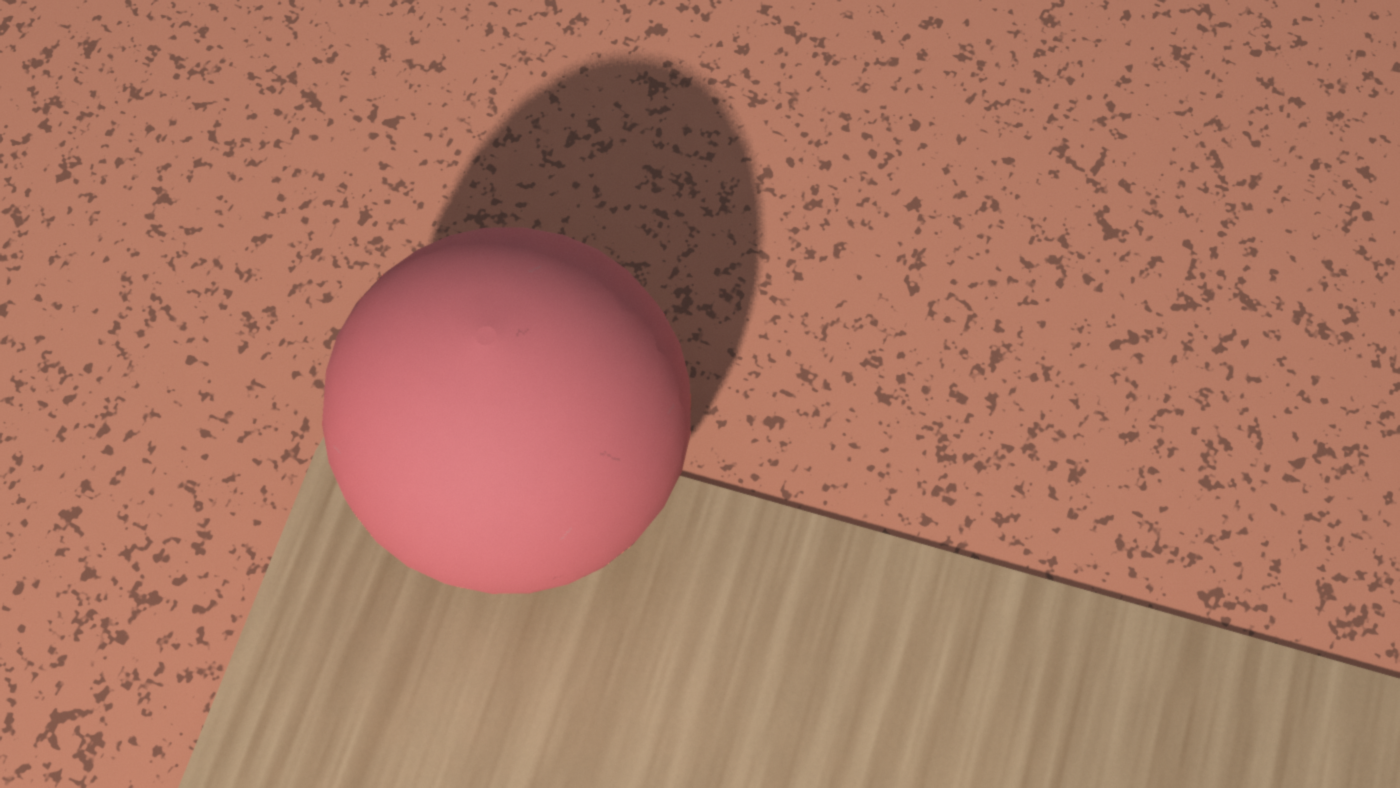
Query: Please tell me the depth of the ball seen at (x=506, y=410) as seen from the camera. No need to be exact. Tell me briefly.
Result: Looks like 0.25 m.
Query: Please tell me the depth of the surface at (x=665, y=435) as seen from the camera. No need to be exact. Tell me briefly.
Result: Looks like 0.27 m.
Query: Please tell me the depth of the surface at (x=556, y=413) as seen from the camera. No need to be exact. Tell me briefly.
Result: Looks like 0.26 m.
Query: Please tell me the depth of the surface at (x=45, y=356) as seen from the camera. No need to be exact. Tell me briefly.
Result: Looks like 0.32 m.
